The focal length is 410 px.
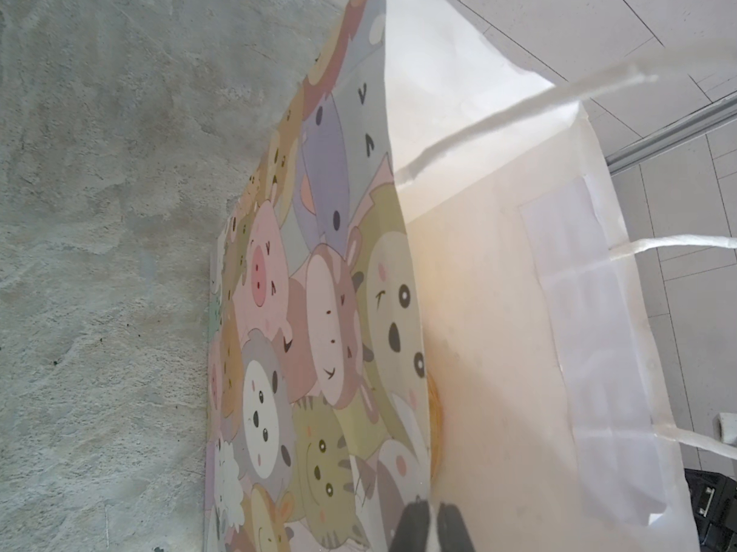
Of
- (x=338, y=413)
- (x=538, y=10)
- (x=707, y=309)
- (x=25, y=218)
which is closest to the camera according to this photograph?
(x=338, y=413)

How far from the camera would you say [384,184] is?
11.6 cm

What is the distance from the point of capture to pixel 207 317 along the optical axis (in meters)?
0.33

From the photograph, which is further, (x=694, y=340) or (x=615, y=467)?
(x=694, y=340)

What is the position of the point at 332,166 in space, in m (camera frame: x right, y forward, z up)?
(-0.012, 0.147, 0.036)

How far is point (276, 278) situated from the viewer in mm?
197

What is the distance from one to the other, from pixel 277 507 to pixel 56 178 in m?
0.26

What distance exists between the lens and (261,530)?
0.20 m

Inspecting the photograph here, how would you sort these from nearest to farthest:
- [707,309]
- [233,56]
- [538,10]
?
[233,56]
[538,10]
[707,309]

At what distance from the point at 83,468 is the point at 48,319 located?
0.09 m

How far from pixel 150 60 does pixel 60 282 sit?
0.18 meters

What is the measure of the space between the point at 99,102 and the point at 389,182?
31.5 cm

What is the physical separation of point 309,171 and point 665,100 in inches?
30.82

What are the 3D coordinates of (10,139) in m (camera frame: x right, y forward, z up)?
(-0.228, 0.304, 0.083)

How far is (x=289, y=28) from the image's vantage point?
448 mm

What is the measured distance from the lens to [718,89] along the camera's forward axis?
63.0 centimetres

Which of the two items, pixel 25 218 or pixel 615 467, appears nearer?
pixel 615 467

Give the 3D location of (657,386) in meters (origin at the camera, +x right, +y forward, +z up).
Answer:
(0.141, 0.178, -0.051)

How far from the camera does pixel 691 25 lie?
525 mm

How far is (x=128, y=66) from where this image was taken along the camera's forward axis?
353 millimetres

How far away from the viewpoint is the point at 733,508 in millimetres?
330

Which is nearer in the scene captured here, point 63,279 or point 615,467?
point 615,467

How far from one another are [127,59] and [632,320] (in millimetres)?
401
